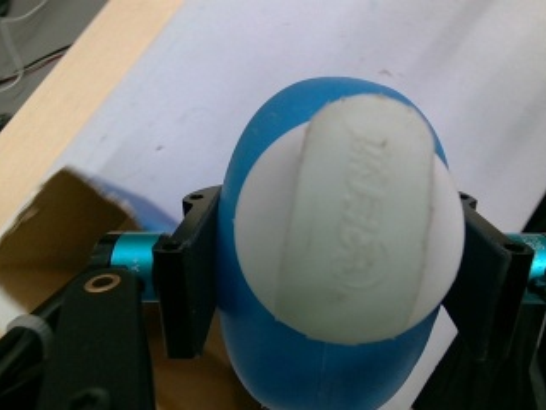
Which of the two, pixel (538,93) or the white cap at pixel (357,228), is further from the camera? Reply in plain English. Of the two, pixel (538,93) and the white cap at pixel (357,228), the farther is pixel (538,93).
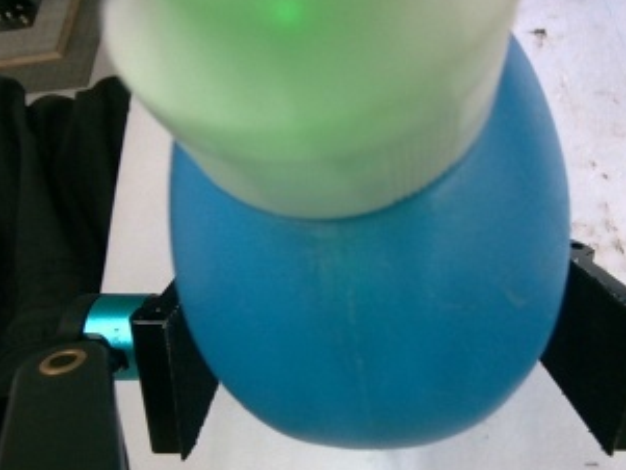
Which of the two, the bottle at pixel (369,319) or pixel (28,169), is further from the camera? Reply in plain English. Of the two, the bottle at pixel (369,319) and pixel (28,169), the farther is pixel (28,169).
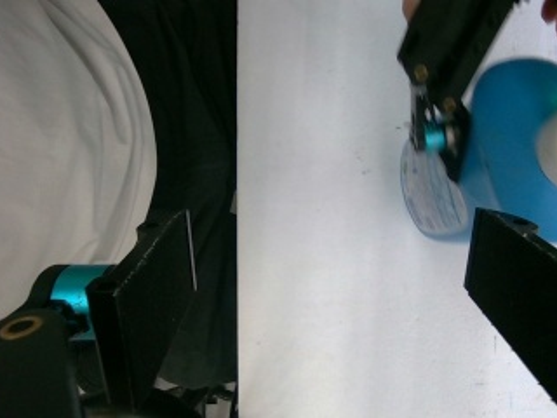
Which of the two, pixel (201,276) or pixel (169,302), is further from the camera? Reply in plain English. Of the two, pixel (201,276) and pixel (169,302), the farther is pixel (201,276).
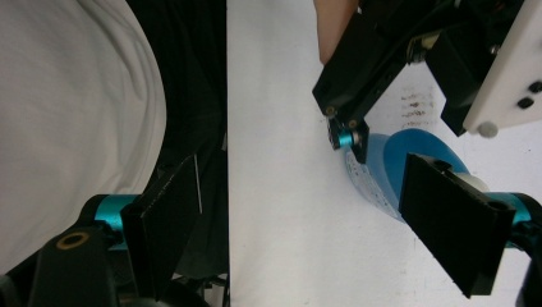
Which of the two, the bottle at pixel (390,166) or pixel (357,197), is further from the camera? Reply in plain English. Of the two, the bottle at pixel (390,166) and pixel (357,197), the farther is pixel (357,197).
